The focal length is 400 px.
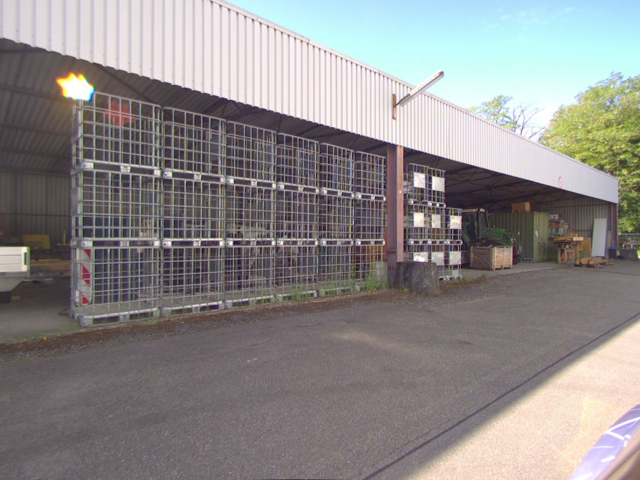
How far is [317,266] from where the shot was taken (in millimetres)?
9264

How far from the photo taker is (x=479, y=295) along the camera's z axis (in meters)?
10.2

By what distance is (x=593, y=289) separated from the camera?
11378mm

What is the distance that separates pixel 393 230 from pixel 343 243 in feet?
6.09

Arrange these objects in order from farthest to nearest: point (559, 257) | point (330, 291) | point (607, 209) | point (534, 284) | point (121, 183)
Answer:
point (607, 209)
point (559, 257)
point (534, 284)
point (330, 291)
point (121, 183)

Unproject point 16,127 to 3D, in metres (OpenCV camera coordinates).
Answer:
(-9.52, -3.40, 11.93)

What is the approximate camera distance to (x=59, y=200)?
17.5 m

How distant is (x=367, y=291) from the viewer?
32.8 feet

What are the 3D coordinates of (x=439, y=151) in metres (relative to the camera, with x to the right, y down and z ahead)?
(3.72, -2.65, 12.59)

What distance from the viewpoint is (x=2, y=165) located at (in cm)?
1602

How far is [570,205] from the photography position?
31820 millimetres

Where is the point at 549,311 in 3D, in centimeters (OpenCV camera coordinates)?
(444, 133, 799)

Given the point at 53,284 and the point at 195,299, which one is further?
the point at 53,284

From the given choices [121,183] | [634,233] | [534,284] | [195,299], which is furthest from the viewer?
[634,233]

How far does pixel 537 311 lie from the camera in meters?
7.96

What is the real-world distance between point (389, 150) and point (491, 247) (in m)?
8.47

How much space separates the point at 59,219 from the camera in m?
17.5

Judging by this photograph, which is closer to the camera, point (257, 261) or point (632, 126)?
point (257, 261)

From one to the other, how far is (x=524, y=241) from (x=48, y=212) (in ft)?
82.4

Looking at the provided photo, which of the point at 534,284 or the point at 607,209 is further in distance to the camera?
the point at 607,209

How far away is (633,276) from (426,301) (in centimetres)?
1135

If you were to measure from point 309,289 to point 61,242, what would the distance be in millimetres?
14595

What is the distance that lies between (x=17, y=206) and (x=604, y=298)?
69.0 ft
